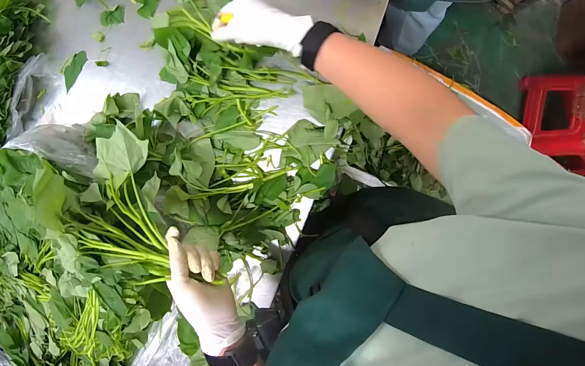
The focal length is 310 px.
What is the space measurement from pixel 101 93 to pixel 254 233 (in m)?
0.427

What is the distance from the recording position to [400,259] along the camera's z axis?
21.2cm

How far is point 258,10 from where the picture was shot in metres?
0.348

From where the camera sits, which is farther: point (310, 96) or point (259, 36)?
point (310, 96)

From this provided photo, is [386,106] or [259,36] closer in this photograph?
[386,106]

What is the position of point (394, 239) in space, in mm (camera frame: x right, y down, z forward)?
(81, 44, 231)

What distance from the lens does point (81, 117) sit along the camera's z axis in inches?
21.20

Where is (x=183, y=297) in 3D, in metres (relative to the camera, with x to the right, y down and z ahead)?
(-0.124, 0.131, 0.321)

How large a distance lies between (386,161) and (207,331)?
0.859 m

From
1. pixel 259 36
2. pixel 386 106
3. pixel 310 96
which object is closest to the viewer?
pixel 386 106

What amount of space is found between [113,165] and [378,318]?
1.175 ft

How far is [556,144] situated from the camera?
829 millimetres

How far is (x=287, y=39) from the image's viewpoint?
0.340m

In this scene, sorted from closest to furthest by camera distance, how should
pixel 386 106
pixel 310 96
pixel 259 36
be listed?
pixel 386 106, pixel 259 36, pixel 310 96

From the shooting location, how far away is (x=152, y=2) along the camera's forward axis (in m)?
0.485

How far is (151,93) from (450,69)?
4.106 ft

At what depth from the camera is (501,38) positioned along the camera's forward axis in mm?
1137

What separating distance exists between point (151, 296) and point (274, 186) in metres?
0.261

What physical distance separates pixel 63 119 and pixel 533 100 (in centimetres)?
167.2

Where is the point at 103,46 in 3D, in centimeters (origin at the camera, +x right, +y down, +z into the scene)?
(-38.6, -28.9, 50.9)

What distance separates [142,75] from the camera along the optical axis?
512mm

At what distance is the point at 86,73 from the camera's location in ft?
1.711
